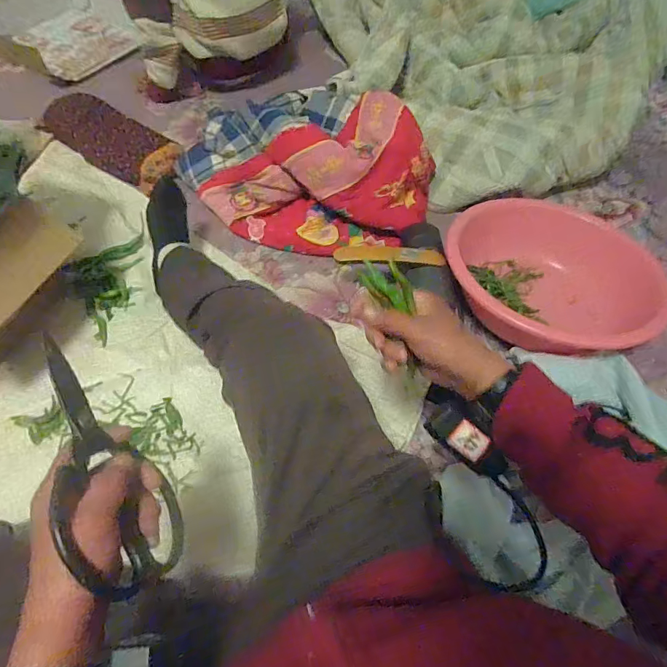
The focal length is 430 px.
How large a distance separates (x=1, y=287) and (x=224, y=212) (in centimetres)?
37.1

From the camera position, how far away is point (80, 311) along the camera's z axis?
2.251 ft

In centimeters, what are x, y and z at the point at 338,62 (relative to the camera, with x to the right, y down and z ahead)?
(1.4, -78.6, 125.9)

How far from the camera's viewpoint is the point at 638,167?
99.9 cm

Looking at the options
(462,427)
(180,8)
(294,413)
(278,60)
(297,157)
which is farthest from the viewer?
(278,60)

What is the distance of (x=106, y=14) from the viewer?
1234 mm

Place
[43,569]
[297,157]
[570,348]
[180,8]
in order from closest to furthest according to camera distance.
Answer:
1. [43,569]
2. [570,348]
3. [297,157]
4. [180,8]

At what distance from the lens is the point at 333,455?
393 mm

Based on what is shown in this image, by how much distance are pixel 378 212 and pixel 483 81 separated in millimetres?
663

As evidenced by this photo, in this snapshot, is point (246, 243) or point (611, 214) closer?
point (246, 243)

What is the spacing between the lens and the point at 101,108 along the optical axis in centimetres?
92.6

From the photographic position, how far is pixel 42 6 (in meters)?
1.373

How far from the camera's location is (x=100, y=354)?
64.9 centimetres

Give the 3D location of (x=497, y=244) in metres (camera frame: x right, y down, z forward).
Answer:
(0.416, -0.226, 1.100)

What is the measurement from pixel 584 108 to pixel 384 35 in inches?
19.08

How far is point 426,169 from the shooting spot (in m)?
0.790

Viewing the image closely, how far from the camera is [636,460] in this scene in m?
0.303

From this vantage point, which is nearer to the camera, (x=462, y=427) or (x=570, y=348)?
(x=462, y=427)

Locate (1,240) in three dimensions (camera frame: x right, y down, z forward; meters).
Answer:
(-0.406, -0.114, 0.532)

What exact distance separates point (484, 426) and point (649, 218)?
89.8 centimetres

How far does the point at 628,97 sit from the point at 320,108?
0.704 meters

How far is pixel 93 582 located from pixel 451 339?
0.303 m

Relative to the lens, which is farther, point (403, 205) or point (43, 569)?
point (403, 205)
